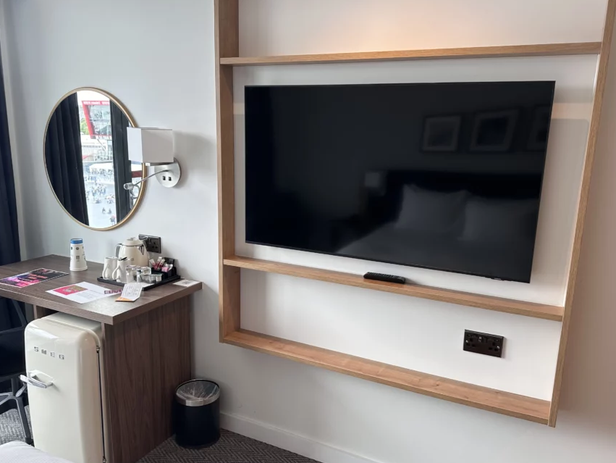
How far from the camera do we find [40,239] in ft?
10.3

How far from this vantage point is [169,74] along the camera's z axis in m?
2.43

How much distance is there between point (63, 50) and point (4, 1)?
0.56 meters

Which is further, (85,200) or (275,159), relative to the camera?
(85,200)

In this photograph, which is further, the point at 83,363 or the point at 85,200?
the point at 85,200

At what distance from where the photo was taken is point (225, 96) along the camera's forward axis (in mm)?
2206

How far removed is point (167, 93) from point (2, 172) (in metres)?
1.33

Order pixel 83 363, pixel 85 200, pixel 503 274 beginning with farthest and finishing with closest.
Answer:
pixel 85 200, pixel 83 363, pixel 503 274

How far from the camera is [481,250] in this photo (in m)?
1.80

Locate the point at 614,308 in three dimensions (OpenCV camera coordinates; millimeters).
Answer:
(1075, 270, 1734)

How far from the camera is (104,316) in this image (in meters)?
2.06

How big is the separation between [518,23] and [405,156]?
0.58 metres

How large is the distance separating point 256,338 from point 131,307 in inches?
23.5

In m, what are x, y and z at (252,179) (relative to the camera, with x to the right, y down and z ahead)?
(-0.25, -0.23, 2.22)

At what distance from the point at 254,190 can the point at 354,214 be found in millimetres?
491

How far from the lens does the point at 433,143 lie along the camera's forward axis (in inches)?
71.5

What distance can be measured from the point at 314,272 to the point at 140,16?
1527 millimetres

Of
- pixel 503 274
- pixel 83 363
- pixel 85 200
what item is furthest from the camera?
pixel 85 200

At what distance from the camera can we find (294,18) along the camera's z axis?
6.87 feet

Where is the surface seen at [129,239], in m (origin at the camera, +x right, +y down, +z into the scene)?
(-0.93, 0.04, 2.58)

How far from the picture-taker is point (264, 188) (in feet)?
7.22

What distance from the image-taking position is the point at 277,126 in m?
2.11

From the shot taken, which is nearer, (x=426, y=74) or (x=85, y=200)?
(x=426, y=74)
